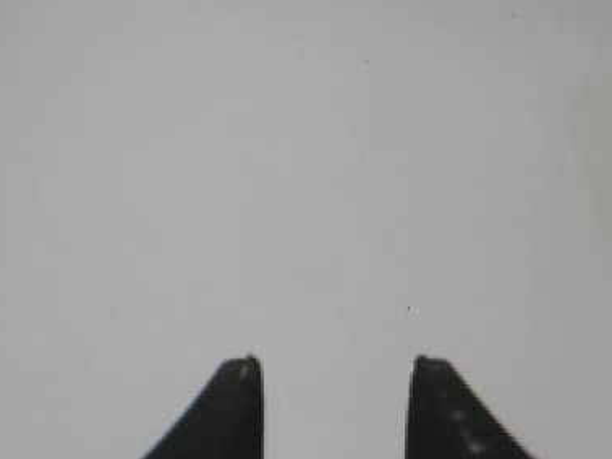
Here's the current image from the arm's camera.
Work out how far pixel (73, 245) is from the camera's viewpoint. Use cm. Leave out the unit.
44.7

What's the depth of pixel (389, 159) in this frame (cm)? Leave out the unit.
50.2

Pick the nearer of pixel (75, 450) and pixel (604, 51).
pixel (75, 450)

